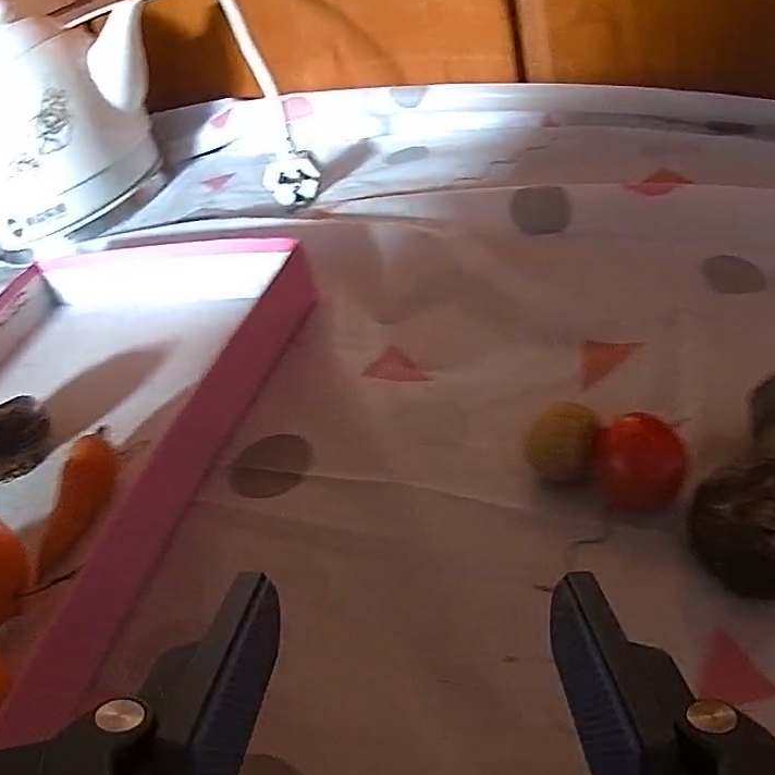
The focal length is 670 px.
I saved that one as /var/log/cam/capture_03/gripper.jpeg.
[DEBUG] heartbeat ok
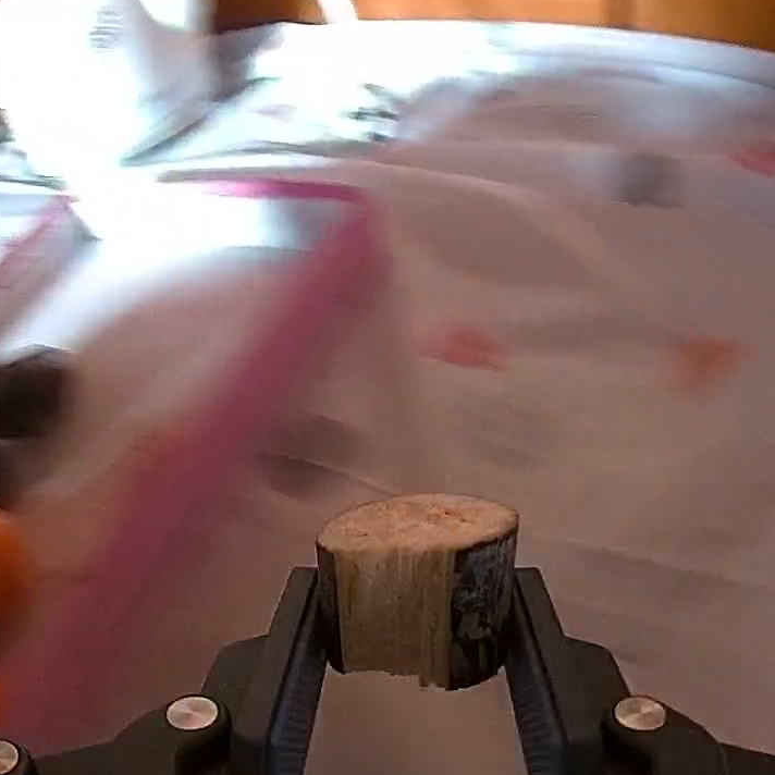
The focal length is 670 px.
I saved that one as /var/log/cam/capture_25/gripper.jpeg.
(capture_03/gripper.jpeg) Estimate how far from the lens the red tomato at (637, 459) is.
Close to 19.1 cm.
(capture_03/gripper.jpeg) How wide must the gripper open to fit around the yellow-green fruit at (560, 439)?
It's about 2.1 cm across.
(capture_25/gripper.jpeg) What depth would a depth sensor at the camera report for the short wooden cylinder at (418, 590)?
I'd estimate 9.8 cm.
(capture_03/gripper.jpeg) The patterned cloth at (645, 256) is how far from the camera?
The camera is 29.3 cm from the patterned cloth at (645, 256).
